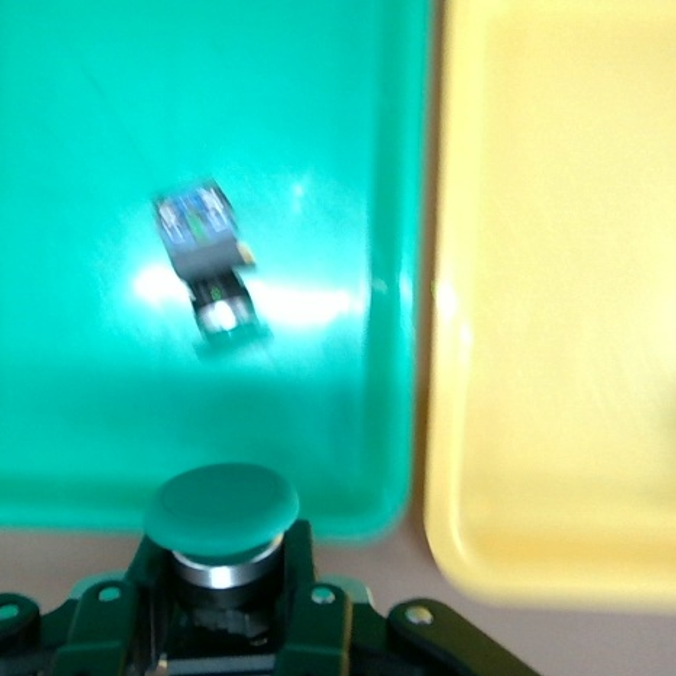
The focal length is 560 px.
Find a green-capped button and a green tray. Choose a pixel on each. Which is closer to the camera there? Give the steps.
Green-capped button: at (216, 511), depth ≈ 13.8 cm
Green tray: at (61, 385), depth ≈ 29.5 cm
Depths: 13.8 < 29.5
Closer to the camera: green-capped button
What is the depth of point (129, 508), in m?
0.28
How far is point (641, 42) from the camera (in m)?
0.29
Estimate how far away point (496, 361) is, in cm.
29.7
